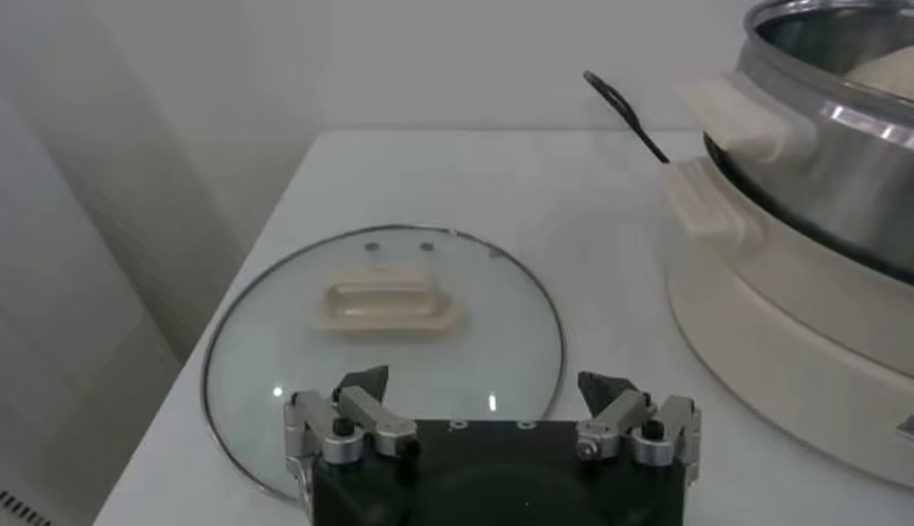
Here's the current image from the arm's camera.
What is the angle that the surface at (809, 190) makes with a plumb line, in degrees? 4
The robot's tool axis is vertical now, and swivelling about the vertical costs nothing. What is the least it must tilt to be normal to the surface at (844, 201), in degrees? 89
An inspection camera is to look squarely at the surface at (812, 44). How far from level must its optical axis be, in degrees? 22
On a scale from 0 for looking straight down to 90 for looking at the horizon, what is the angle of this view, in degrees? 48
